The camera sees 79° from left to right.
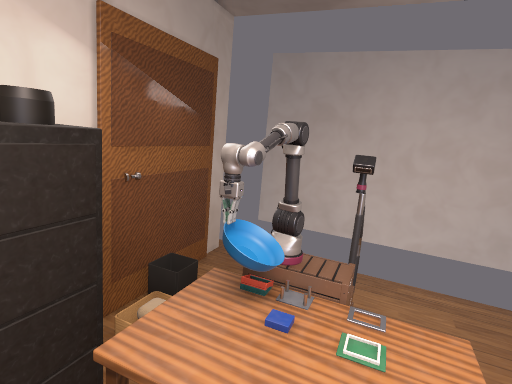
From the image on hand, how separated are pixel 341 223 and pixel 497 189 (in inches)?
78.84

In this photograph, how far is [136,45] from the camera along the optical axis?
220.1 cm

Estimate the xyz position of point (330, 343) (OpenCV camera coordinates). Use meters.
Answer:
(0.254, 0.516, 1.056)

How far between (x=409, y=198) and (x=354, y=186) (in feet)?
2.481

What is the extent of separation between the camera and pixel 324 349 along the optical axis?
1.023 m

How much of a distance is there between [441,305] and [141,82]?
3.303 meters

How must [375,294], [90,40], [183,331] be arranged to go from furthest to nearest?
[375,294] > [90,40] > [183,331]

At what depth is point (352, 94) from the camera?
4450 mm

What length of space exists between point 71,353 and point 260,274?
0.916 meters

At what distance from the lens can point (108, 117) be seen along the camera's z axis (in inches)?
82.21

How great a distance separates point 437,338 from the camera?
3.729 feet

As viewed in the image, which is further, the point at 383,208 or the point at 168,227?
the point at 383,208

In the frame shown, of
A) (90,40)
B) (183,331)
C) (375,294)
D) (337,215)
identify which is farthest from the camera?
(337,215)

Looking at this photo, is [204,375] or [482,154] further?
[482,154]

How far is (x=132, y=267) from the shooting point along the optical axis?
250.8 cm

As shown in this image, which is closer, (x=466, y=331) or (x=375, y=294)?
(x=466, y=331)

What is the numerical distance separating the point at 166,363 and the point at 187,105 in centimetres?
235.1

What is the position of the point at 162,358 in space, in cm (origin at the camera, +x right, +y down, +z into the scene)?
(-27.8, 49.5, 92.1)

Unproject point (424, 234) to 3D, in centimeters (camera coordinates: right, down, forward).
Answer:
(235.2, 59.3, 432.3)

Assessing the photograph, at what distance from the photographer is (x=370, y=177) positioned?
4506 mm

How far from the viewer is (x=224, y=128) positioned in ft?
11.867

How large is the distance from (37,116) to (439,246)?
4682 millimetres

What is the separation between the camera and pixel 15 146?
105.5cm
